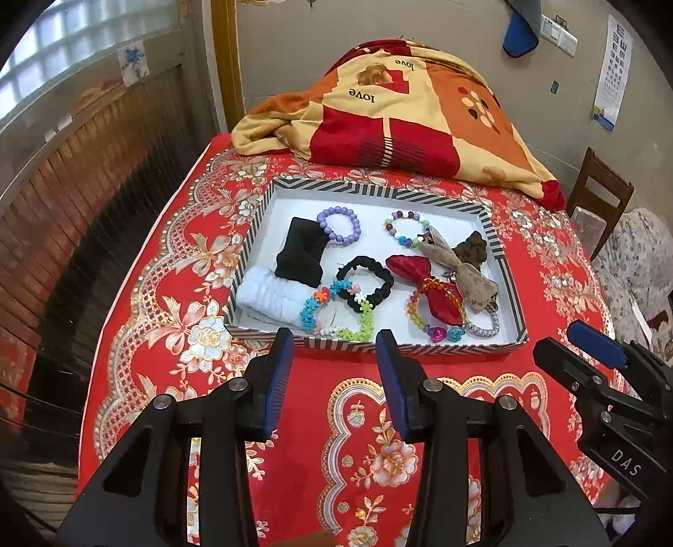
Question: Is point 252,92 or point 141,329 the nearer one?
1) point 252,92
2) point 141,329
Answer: 2) point 141,329

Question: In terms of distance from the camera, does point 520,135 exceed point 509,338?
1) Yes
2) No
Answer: 1) Yes

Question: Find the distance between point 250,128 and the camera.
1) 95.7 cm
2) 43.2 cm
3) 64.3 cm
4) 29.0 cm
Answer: 2) 43.2 cm

